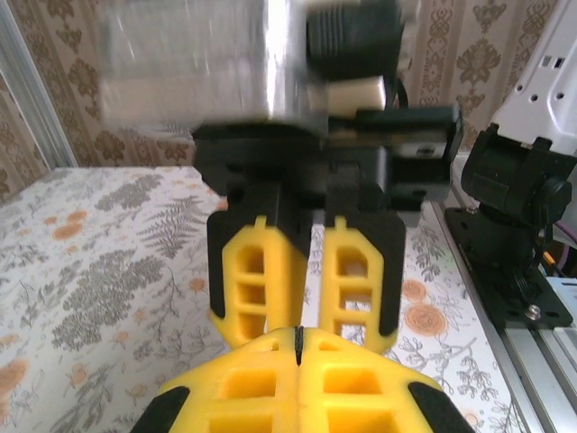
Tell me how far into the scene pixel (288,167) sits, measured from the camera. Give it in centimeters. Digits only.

12.3

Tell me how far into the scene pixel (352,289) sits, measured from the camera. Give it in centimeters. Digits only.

11.4

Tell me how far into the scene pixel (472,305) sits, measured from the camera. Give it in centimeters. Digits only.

35.5

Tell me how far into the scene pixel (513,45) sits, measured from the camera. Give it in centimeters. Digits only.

55.2

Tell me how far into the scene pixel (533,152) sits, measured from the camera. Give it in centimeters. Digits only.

30.2

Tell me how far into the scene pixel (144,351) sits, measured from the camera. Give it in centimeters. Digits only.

33.3

